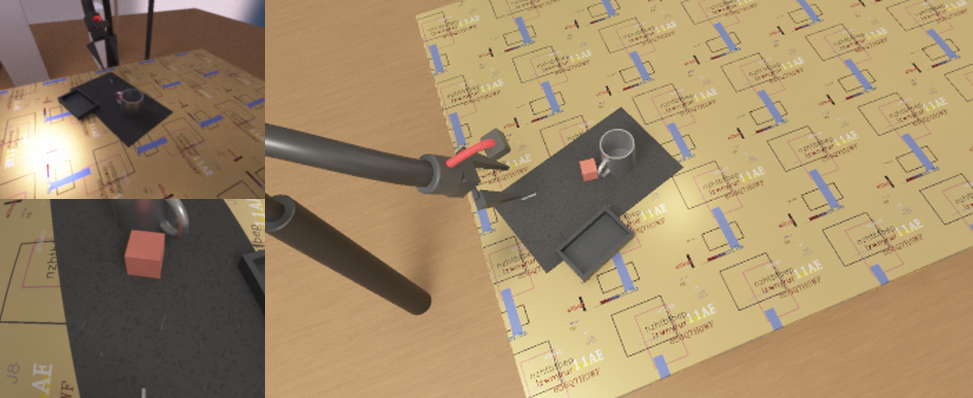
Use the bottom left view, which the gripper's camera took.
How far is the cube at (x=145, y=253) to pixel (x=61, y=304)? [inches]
That's roughly 3.9 inches.

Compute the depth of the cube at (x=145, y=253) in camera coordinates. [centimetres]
Somewhere near 23.6 centimetres.

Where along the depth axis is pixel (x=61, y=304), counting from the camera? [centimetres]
Its depth is about 25.7 centimetres.

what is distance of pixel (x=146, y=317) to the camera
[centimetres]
It's roughly 24.4 centimetres from the lens.

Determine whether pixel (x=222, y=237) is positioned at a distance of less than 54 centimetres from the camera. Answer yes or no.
Yes.

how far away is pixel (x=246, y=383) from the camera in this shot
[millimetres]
It's roughly 208 millimetres from the lens.

